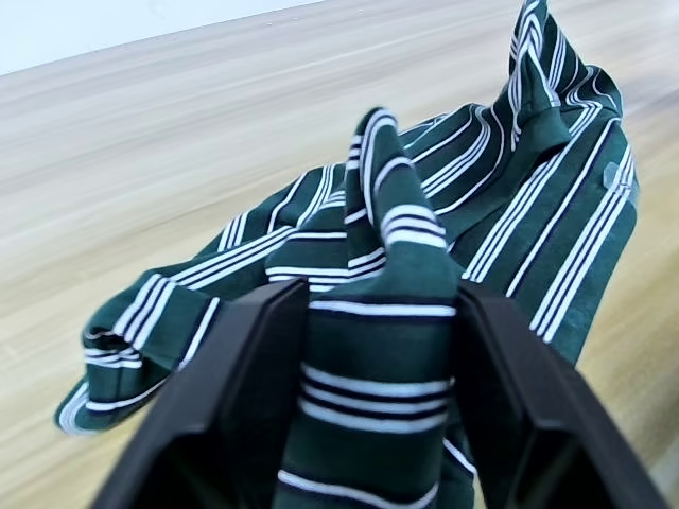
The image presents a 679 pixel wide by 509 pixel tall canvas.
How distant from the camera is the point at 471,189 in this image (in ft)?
0.635

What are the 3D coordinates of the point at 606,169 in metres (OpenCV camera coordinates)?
(0.146, -0.058, 0.180)

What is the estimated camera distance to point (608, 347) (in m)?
0.135

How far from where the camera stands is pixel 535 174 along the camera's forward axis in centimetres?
18.6

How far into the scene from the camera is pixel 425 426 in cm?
7.5

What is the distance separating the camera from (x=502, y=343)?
0.199 feet

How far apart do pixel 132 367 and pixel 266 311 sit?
0.316 ft

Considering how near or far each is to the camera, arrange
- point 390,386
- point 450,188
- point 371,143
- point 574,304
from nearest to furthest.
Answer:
point 390,386
point 371,143
point 574,304
point 450,188

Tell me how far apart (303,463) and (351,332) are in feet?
0.116

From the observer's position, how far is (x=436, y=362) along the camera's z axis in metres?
0.074

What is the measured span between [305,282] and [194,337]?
0.065m

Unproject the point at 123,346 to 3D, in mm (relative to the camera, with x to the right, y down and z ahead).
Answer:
(-88, 29, 127)

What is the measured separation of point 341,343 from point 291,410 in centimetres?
1.9

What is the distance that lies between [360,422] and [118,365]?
0.353ft

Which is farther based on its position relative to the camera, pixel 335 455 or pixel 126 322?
pixel 126 322

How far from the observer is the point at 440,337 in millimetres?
74

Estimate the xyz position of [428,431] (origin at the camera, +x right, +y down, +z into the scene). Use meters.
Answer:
(0.019, 0.037, 0.075)

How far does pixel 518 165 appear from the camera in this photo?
0.194 meters

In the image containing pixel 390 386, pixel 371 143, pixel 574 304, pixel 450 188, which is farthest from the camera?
pixel 450 188

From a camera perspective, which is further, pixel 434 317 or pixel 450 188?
pixel 450 188

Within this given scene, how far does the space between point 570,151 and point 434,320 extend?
18.0 centimetres

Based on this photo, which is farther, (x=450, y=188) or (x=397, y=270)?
(x=450, y=188)

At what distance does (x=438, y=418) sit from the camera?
7.6 centimetres
